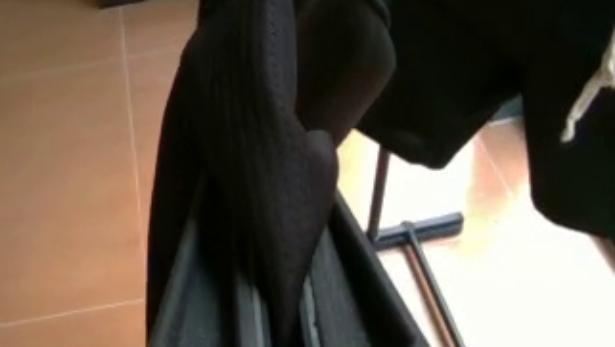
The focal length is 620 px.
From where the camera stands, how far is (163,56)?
1711 mm

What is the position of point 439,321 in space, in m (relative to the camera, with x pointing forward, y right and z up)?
(1.202, 0.240, -0.279)

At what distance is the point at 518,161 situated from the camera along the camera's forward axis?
144.1 cm

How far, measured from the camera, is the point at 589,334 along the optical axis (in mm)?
1174

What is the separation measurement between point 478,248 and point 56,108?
1099mm

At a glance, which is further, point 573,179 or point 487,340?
point 487,340

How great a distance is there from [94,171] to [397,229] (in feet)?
2.361

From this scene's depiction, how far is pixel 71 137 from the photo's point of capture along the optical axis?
1.515 m

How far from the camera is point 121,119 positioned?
61.21 inches

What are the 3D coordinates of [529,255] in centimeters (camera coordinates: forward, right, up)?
(129.3, 42.9, -16.5)

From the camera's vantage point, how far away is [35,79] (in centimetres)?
165.9

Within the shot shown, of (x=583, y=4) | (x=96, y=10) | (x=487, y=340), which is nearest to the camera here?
(x=583, y=4)

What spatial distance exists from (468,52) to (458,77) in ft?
0.094

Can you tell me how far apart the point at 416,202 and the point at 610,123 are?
86.1 cm

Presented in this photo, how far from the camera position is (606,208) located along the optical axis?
1.985ft

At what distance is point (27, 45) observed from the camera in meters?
1.761

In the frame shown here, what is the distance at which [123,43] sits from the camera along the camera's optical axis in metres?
1.753

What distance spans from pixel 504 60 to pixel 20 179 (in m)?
1.232

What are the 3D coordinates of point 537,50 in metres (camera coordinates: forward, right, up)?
(0.512, 0.173, 0.094)

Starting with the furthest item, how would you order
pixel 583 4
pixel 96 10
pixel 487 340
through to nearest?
pixel 96 10, pixel 487 340, pixel 583 4

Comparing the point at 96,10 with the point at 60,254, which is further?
the point at 96,10

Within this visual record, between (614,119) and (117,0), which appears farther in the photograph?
(117,0)

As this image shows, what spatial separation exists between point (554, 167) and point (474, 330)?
68.3cm
